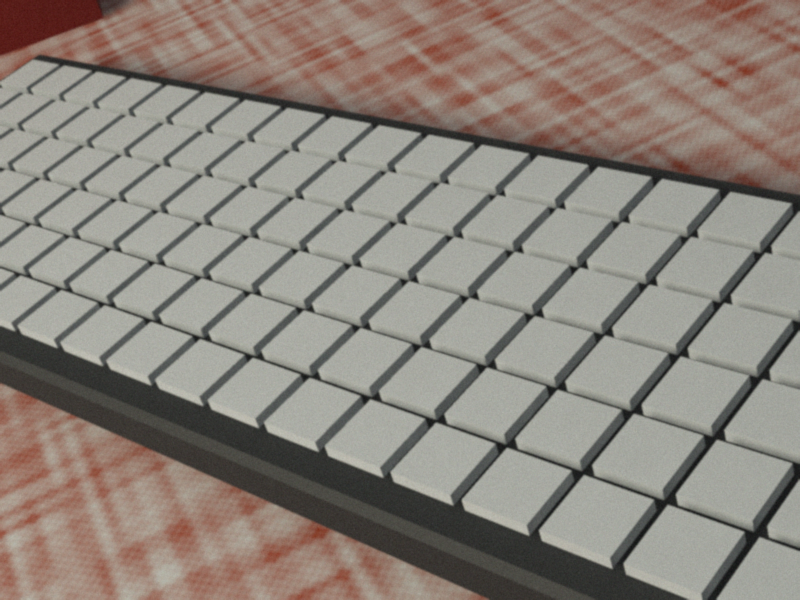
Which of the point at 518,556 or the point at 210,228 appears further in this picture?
the point at 210,228

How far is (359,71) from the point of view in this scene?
0.48 meters

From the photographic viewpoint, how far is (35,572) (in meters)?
0.32

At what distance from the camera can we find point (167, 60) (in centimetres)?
52.7

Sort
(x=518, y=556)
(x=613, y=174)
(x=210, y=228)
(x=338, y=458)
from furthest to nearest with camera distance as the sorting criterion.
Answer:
(x=210, y=228), (x=613, y=174), (x=338, y=458), (x=518, y=556)

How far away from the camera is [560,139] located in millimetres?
411

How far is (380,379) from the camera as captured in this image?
319 mm

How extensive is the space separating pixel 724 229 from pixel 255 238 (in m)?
0.13

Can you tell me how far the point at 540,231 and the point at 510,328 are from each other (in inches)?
1.45

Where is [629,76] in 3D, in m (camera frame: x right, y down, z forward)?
(0.070, -0.068, 0.430)

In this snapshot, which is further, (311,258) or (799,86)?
(799,86)

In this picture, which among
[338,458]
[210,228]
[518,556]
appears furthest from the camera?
[210,228]

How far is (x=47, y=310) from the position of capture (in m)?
0.38

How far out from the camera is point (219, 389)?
1.084 feet

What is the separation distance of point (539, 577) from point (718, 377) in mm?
59

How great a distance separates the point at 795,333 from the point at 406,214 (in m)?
0.12

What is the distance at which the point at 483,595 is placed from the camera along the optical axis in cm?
27.9

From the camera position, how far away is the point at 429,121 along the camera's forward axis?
0.44 m

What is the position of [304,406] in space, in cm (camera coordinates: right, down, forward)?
(-2.2, 2.4, 31.7)

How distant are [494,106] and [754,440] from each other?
7.43 inches

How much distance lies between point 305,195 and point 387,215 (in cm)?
3.1

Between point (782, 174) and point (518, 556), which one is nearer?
point (518, 556)

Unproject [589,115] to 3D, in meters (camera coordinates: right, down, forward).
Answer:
(0.056, -0.055, 0.418)
